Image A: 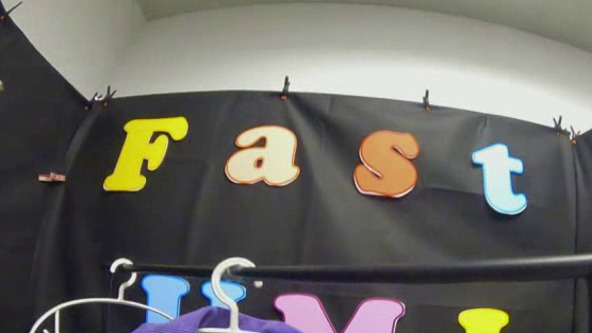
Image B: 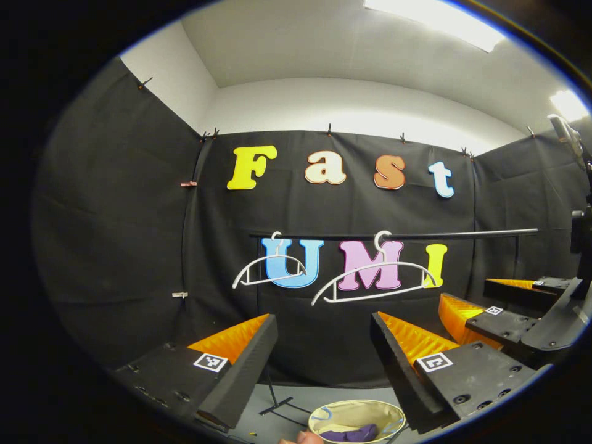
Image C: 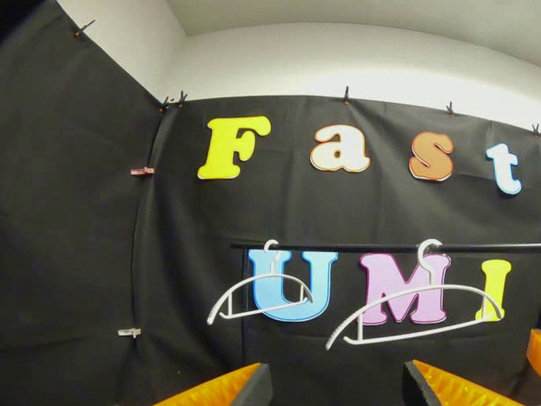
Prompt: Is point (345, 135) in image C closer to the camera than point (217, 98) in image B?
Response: yes

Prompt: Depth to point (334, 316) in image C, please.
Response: 90 centimeters

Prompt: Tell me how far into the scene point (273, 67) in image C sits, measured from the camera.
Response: 165 centimeters

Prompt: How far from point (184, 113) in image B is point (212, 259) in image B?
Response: 153 centimeters

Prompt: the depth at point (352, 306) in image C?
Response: 89 centimeters

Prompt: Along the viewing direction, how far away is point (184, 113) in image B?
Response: 136 centimeters

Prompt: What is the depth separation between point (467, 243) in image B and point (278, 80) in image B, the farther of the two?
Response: 73 centimeters

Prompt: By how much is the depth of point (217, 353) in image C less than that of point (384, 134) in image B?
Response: 21 centimeters

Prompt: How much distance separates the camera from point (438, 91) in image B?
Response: 130 centimeters

